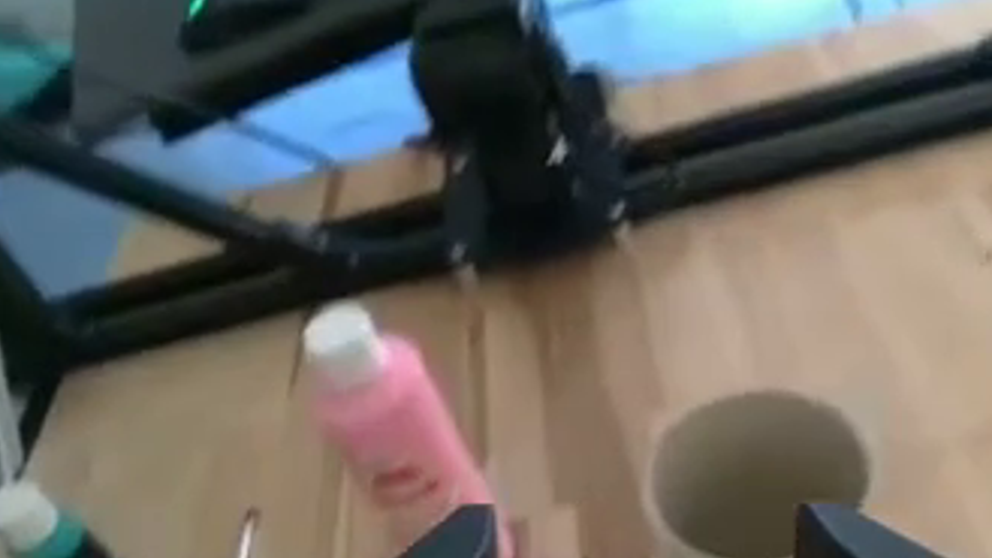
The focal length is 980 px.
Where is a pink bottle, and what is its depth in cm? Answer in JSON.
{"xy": [381, 402], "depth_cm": 38.5}
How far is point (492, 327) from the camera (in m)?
0.61
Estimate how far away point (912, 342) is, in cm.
52.0
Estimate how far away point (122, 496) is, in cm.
59.2
